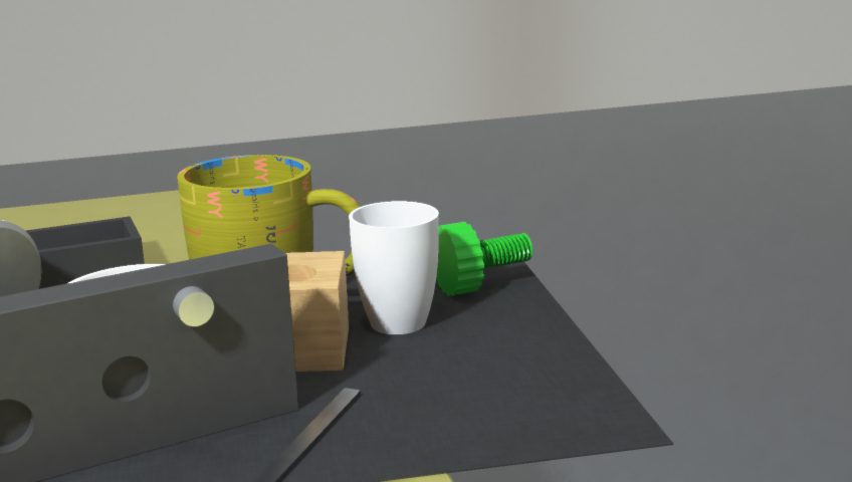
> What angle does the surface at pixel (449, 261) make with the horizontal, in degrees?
90
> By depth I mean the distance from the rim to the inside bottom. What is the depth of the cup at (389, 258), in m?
0.070
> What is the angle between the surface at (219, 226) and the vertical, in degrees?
1
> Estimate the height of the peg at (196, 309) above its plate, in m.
0.009
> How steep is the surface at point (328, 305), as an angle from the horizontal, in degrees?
90
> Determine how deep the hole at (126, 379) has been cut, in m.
0.006
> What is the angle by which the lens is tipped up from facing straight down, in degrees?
71
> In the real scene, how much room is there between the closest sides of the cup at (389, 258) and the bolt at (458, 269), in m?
0.023
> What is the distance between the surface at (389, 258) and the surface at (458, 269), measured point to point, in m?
0.074
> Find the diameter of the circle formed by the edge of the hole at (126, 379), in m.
0.024
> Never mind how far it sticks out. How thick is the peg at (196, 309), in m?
0.018
